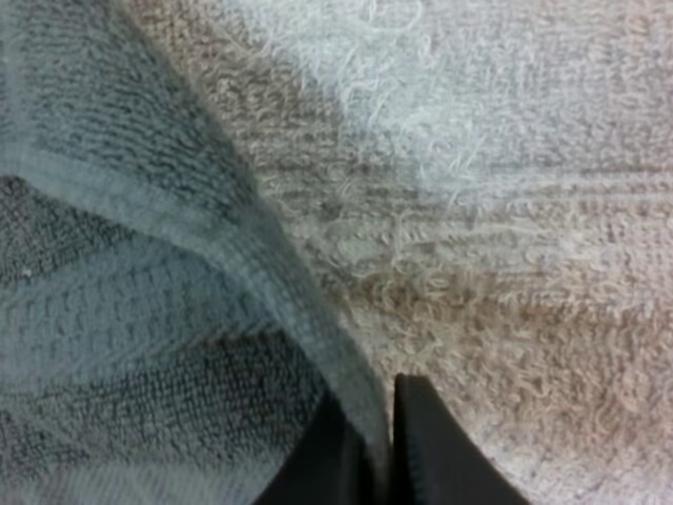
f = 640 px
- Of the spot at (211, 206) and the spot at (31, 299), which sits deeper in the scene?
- the spot at (31, 299)
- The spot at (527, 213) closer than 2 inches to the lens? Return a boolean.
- false
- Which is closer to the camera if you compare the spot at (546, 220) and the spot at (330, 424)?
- the spot at (330, 424)
